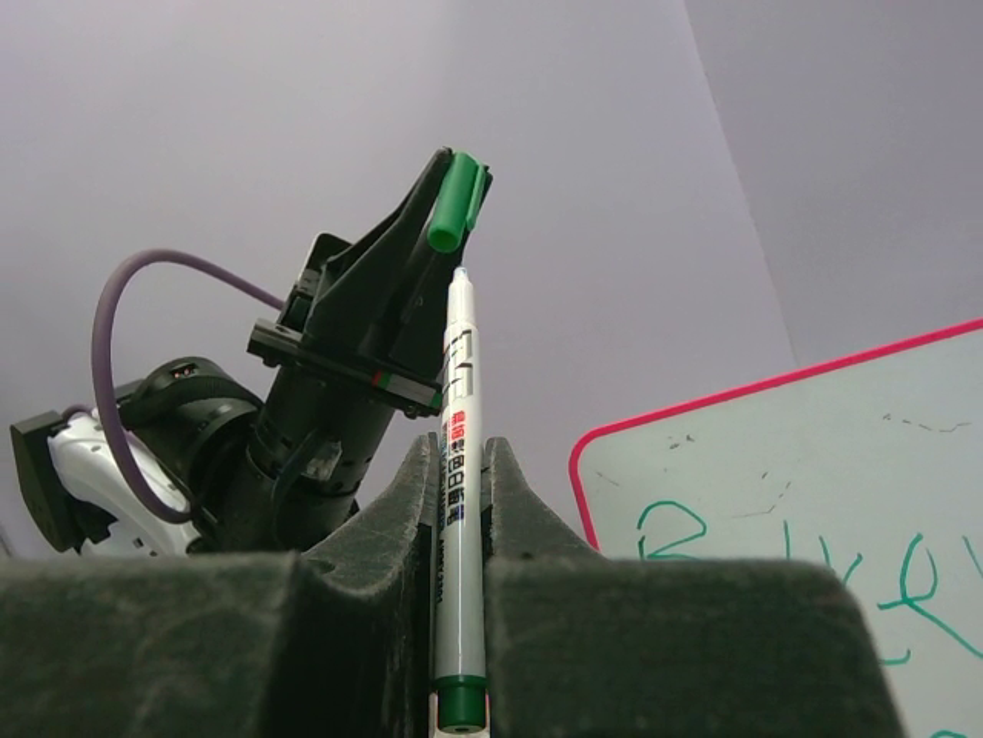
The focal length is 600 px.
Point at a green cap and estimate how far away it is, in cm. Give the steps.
Position in the image: (463, 188)
Edges: (438, 198), (478, 210)
Size in pixels = sqrt((478 - 438)^2 + (210 - 198)^2) = 42 px
Physical size: about 1.4 cm
Depth = focal length * physical size / size in pixels = 600 * 1.4 / 42 = 20.0 cm
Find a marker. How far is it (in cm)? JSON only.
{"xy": [458, 591], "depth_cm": 9.9}
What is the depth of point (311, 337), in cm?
22.5
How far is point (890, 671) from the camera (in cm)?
31.8
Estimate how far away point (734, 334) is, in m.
0.883
